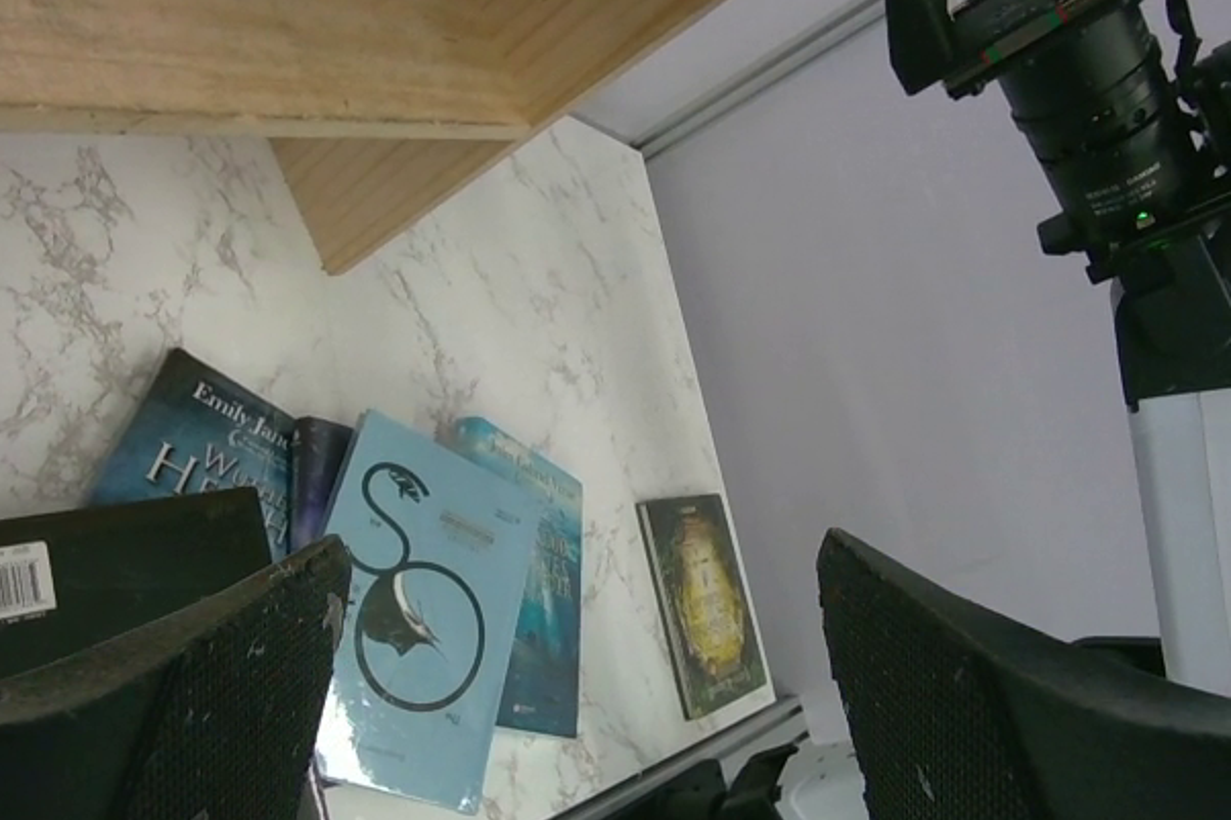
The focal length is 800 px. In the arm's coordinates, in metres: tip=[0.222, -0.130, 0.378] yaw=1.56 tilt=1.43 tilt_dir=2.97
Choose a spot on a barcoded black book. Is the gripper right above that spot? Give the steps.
Barcoded black book: pixel (25, 594)
Spot straight below the gripper: (3, 730)
Error right in the picture: about -0.018 m (as if seen from straight overhead; perspective puts the point's pixel right of the landing spot)
Error up in the picture: about 0.053 m
Picture right, in the arm's axes = (cos(yaw), sin(yaw)) = (cos(1.56), sin(1.56)) = (0.011, 1.000)
Picture up, in the arm's axes = (-sin(yaw), cos(yaw)) = (-1.000, 0.011)
Move = error right * picture right + error up * picture up = -0.018 * (0.011, 1.000) + 0.053 * (-1.000, 0.011) = (-0.053, -0.017) m
Target = tip + move = (0.222, -0.130) + (-0.053, -0.017) = (0.169, -0.147) m
Length of the move = sqrt((-0.053)^2 + (-0.017)^2) = 0.056 m
Lined up (within 0.02 m)? 0.056 >= 0.02, so no
